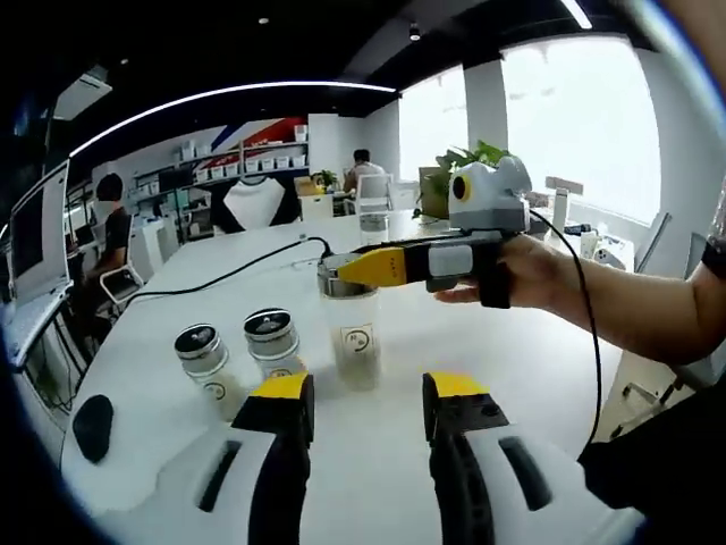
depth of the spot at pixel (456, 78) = 94.5 in
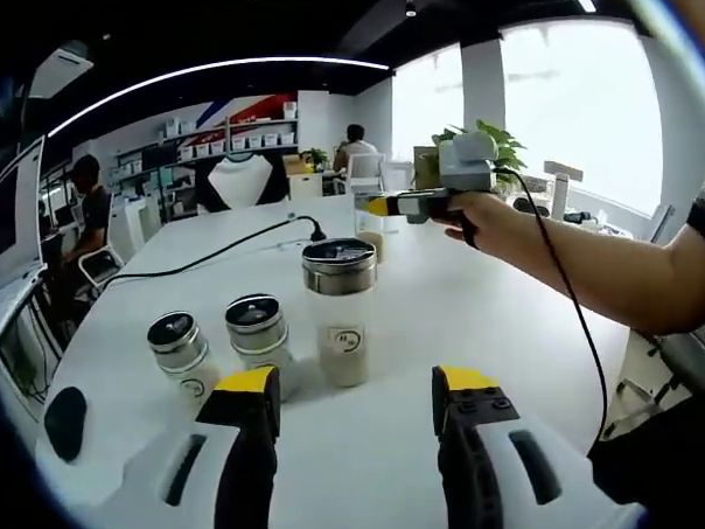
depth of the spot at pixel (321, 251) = 6.9 in
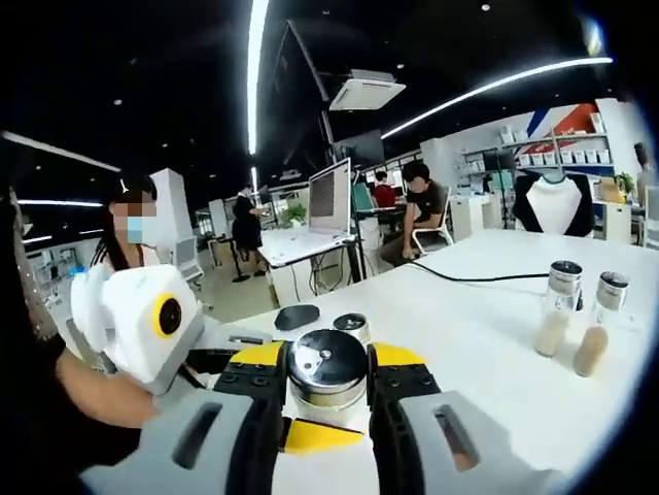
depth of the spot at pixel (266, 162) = 205.1 in
